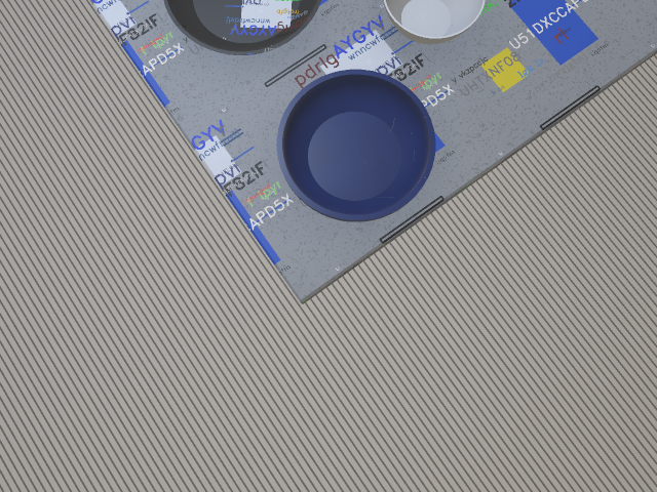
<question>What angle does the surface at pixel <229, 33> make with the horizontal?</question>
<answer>0°</answer>
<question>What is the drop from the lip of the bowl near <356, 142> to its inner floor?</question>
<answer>2.8cm</answer>
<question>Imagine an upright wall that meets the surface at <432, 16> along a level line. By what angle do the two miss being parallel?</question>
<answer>90°</answer>
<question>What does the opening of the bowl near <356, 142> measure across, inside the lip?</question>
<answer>11.5cm</answer>
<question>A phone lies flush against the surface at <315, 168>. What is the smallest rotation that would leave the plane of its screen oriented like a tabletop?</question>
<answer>2°</answer>
